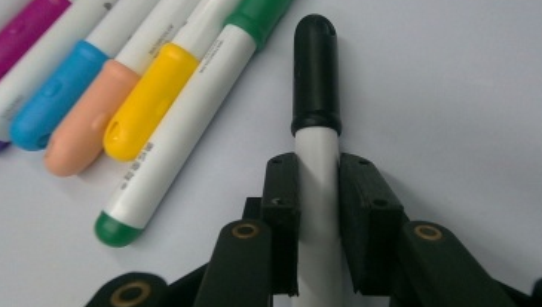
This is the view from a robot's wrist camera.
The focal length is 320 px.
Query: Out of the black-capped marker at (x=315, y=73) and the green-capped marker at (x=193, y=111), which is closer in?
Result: The black-capped marker
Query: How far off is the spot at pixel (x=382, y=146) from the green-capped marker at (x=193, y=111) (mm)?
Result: 70 millimeters
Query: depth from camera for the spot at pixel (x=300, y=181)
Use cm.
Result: 9.2 centimeters
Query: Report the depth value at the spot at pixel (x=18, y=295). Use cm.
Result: 12.3 centimeters
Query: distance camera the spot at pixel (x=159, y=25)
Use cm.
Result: 13.3 centimeters
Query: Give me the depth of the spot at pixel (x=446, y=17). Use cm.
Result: 12.8 centimeters
